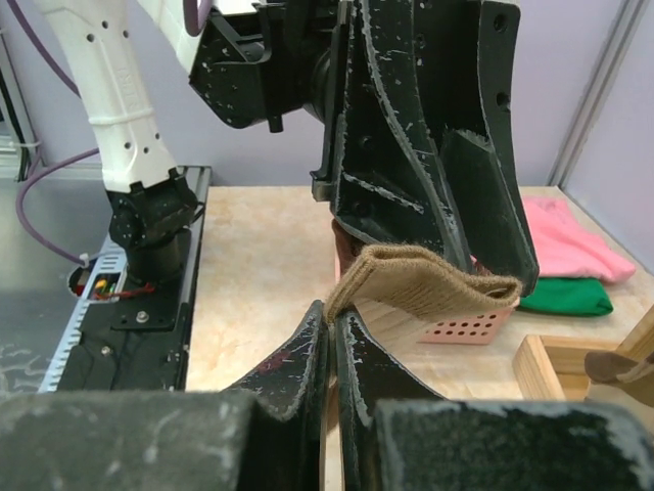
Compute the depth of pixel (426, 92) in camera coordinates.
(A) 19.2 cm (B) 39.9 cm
A
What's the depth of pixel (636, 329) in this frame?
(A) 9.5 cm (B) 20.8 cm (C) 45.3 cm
C
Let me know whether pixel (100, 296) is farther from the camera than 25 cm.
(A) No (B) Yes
B
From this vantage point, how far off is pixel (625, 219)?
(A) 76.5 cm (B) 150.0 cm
A
